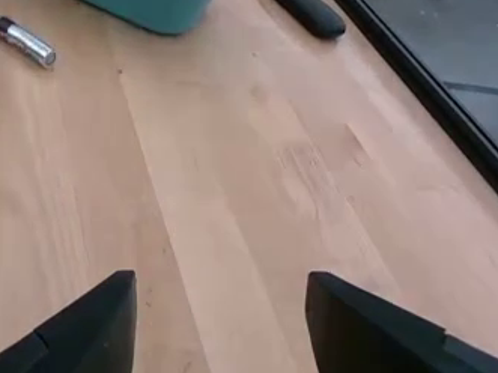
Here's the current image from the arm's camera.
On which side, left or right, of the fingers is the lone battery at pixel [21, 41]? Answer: left
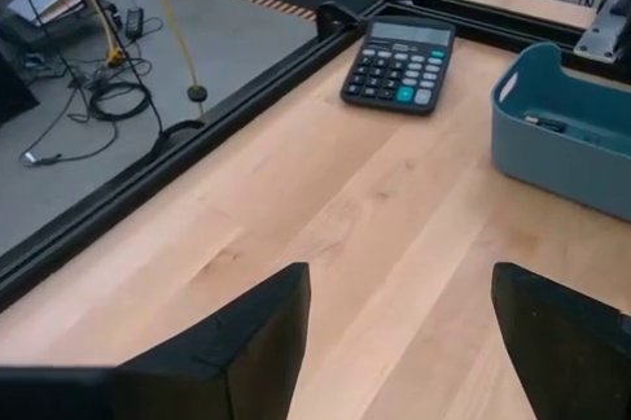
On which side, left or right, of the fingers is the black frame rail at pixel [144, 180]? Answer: left
